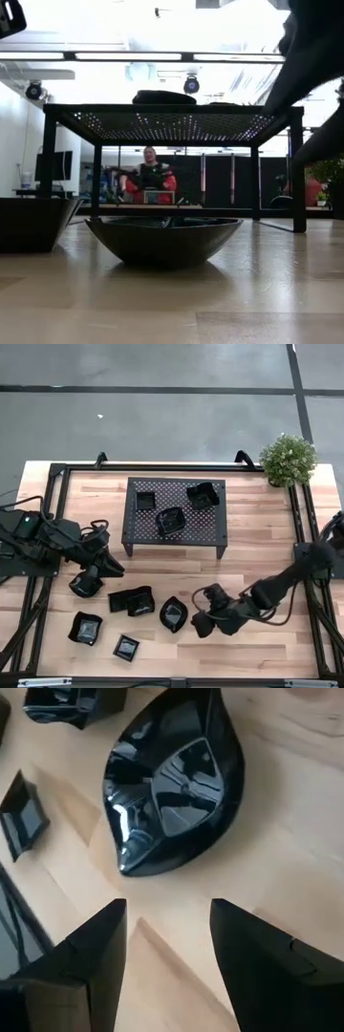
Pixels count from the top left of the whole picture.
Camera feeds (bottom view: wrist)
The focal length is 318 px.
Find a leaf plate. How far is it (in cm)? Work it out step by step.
Location: (171, 778)
Endpoints: (153, 700), (192, 858)
Apparent size = √((192 − 153)² + (858 − 700)²) = 163 px
Actual size ≈ 7.8 cm
Depth = focal length × actual size / apparent size = 318 × 7.8 / 163 = 15.2 cm
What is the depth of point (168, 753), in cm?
14.5
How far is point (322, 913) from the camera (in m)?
0.136
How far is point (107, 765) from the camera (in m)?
0.179
